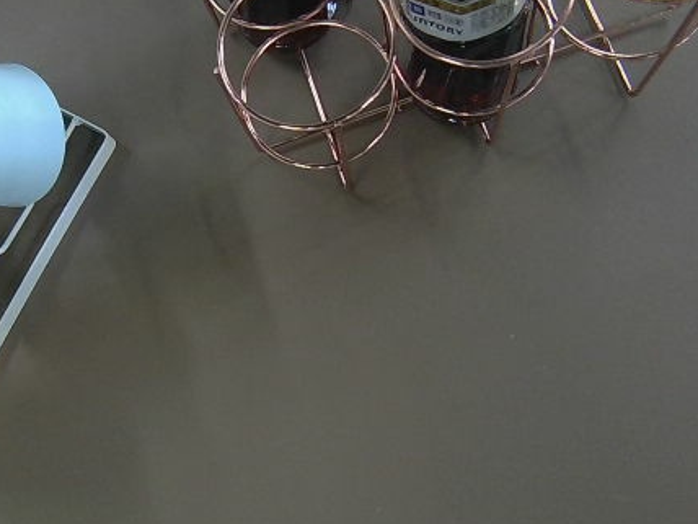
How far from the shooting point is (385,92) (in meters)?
0.469

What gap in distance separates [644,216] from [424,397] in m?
0.162

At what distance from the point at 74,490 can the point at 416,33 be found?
32.1 centimetres

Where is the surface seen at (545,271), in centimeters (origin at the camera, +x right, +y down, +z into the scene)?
(11.2, 0.5, 44.3)

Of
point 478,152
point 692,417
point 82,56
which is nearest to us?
point 692,417

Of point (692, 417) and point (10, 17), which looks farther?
point (10, 17)

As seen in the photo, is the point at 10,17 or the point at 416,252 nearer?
the point at 416,252

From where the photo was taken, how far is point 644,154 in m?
0.451

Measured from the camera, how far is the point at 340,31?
0.479 metres

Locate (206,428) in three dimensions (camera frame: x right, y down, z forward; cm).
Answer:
(-8.3, 9.7, 44.0)

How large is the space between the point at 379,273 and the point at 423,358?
0.055m

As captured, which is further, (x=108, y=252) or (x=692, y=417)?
(x=108, y=252)

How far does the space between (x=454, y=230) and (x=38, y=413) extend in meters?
0.272

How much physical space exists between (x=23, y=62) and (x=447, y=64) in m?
0.291

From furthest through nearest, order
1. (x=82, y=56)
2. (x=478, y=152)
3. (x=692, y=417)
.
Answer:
1. (x=82, y=56)
2. (x=478, y=152)
3. (x=692, y=417)

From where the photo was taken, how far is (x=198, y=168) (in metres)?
0.470

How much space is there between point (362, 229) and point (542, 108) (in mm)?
129

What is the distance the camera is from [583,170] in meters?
0.452

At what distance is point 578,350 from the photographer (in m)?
0.434

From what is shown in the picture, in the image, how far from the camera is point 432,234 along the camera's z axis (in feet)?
1.482

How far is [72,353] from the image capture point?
0.454 m

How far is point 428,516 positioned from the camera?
0.423 meters

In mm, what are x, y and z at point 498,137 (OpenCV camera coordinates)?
(89, -74, 459)
